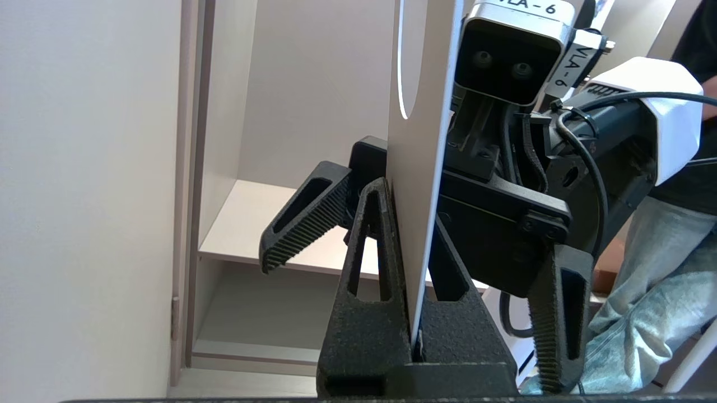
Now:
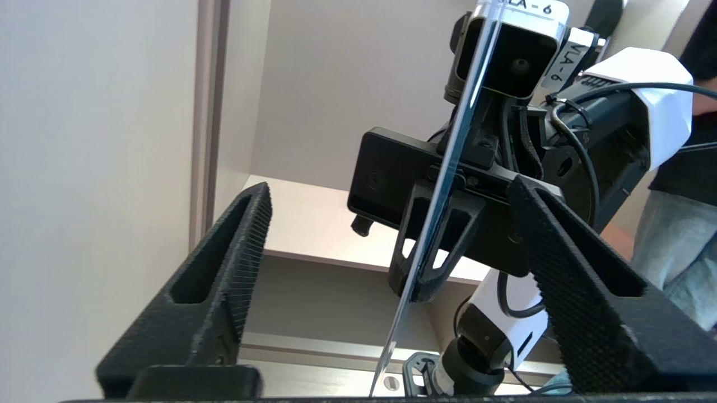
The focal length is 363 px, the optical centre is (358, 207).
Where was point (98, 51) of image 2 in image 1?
[68, 52]
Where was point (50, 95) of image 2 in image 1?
[10, 99]
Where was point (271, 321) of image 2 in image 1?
[261, 330]
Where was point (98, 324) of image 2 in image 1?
[73, 346]
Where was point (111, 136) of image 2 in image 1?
[85, 143]
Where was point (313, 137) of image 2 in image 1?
[302, 141]
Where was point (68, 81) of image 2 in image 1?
[33, 84]
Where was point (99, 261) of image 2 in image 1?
[73, 278]
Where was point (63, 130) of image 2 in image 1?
[28, 138]
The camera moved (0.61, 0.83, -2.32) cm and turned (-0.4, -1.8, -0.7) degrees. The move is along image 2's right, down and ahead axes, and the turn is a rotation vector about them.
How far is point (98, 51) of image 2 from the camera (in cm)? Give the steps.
Same point in image 1: (68, 52)
Lens distortion: small
With the camera's turn undone = (68, 52) rotated by (0.4, 1.8, 0.7) degrees = (87, 49)
Disparity in x = 87 - 98 = -11 px
Pixels from centre = 87 - 358 = -271 px
Depth = (focal length × move right - pixels from centre × move ahead) / disparity = (363 × 0.61 - (-271) × (-2.32)) / (-11) = (221.43 - 628.72) / (-11) = -407.29 / (-11) = 37.0 cm
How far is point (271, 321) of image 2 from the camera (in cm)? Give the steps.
Same point in image 1: (261, 330)
Lens distortion: small
With the camera's turn undone = (261, 330) rotated by (0.4, 1.8, 0.7) degrees = (272, 325)
Disparity in y = 325 - 321 = 4 px, too small to triangulate
Depth ≈ 114.0 cm
